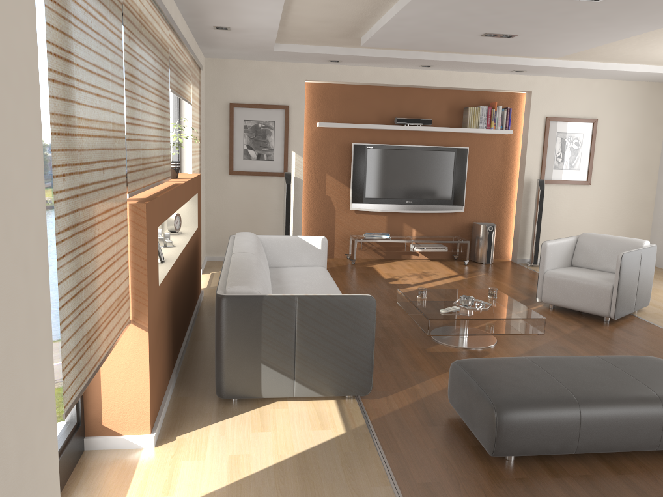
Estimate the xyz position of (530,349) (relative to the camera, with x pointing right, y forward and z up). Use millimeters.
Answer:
(1539, 4467, -781)

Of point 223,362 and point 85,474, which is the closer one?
point 85,474

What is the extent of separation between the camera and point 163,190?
342 centimetres

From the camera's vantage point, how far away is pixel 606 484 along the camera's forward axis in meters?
2.66

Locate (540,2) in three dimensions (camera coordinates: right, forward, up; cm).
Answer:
(143, 396, 168)

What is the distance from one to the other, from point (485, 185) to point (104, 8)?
6548mm

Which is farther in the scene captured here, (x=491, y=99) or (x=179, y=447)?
(x=491, y=99)

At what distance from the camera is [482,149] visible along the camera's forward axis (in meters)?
7.92

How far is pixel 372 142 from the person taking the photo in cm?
770

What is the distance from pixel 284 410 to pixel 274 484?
0.74 meters

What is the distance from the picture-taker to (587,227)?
8.06 metres

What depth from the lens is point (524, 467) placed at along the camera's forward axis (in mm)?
2779

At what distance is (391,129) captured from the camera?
771cm

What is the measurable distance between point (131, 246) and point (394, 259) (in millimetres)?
5584

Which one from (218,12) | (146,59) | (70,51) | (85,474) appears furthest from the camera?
(218,12)

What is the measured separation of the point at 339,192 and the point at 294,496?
5583mm

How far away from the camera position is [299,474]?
8.70ft

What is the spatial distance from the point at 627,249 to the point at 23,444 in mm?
5534

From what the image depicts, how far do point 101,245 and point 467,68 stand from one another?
19.8 feet

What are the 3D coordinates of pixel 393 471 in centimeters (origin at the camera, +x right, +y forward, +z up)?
(29, 271, -104)

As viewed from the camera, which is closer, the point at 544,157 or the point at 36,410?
the point at 36,410

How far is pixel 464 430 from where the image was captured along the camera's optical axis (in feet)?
10.3

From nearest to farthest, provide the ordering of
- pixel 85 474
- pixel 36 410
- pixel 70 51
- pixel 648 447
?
pixel 36 410
pixel 70 51
pixel 85 474
pixel 648 447
